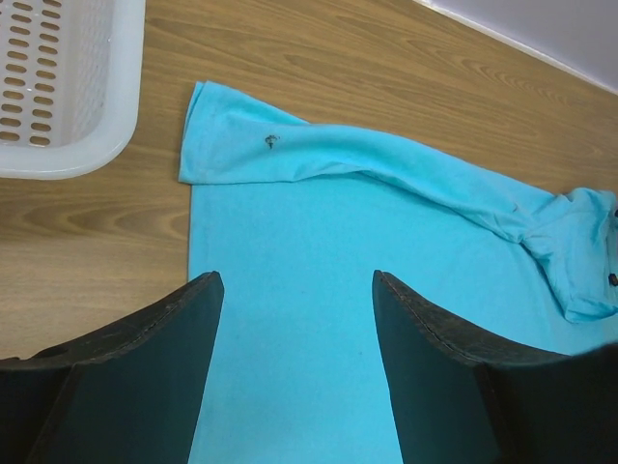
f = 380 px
[request] Which way to the cloth at [518, 258] from the tool tip, left or right?
[reply] right
[request] How far apart are the jaw tips and the white basket at [70, 52]?
[reply] 24.5 cm
[request] I need the approach-axis distance from the fingertips to the cloth at [518, 258].
[reply] 17.9 cm
